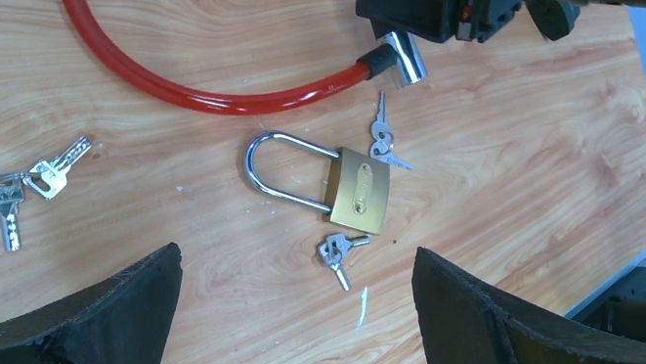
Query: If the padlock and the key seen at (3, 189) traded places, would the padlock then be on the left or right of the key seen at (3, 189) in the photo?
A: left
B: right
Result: A
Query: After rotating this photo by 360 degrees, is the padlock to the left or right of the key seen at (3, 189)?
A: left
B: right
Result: B
